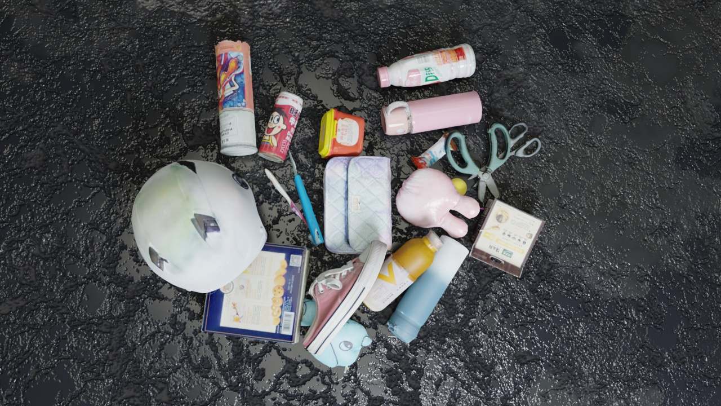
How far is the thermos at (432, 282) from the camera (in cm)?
101.8
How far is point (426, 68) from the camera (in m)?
1.030
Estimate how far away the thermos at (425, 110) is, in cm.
104.4
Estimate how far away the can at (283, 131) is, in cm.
102.7
